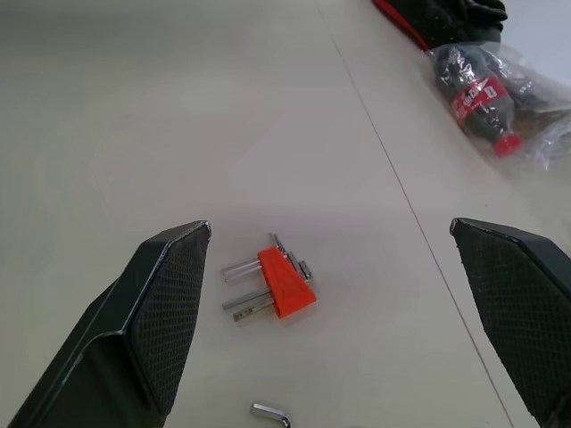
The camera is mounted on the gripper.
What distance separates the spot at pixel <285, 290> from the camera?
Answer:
24.2 cm
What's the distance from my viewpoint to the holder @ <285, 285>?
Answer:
24.4 cm
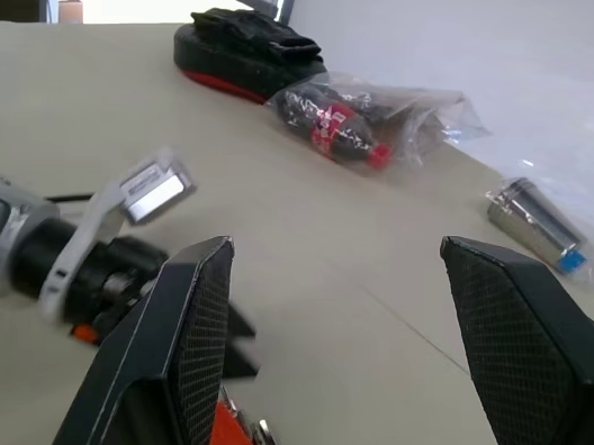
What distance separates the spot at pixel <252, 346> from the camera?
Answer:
29.9 cm
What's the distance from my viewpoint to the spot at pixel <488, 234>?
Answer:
54.2 cm
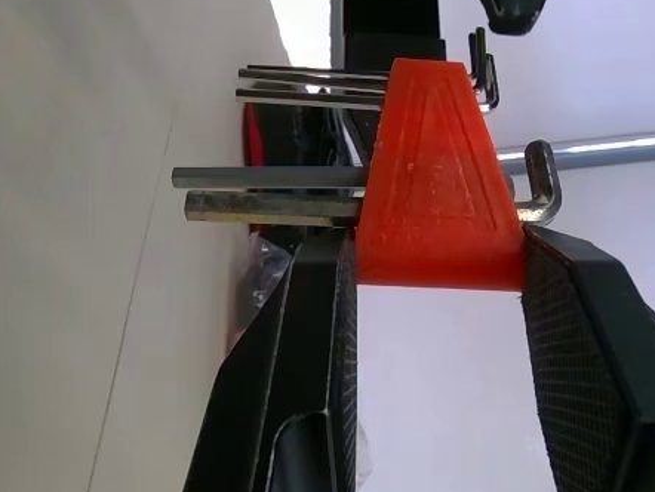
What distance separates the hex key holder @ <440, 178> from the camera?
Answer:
10.1 cm
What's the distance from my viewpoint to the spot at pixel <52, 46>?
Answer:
28.1 cm
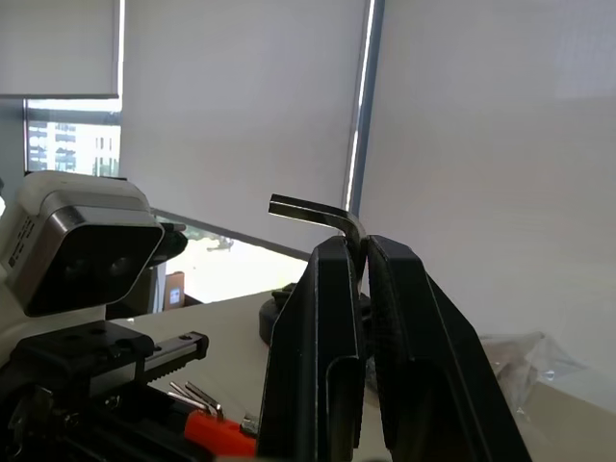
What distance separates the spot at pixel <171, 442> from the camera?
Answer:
12.6 cm
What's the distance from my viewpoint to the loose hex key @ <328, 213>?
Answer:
10.6 cm
